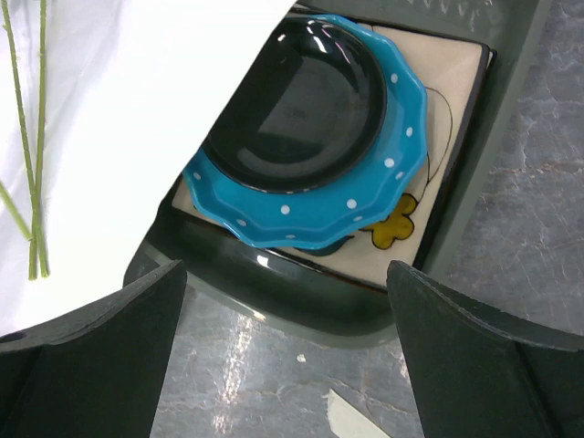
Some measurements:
(1) Is it the case that the dark green tray located at (474,172) lies farther from the camera than point (406,67)? Reply YES or NO.
Solution: NO
(2) depth of point (94,358)
Solution: 8.0 cm
(3) I want to know how far the blue-rimmed black plate located at (402,155) is from the camera.
Solution: 26.7 cm
(4) Estimate, in the real 3D scene, the distance from the blue-rimmed black plate located at (402,155) to the dark green tray located at (474,172).
Solution: 5.3 cm
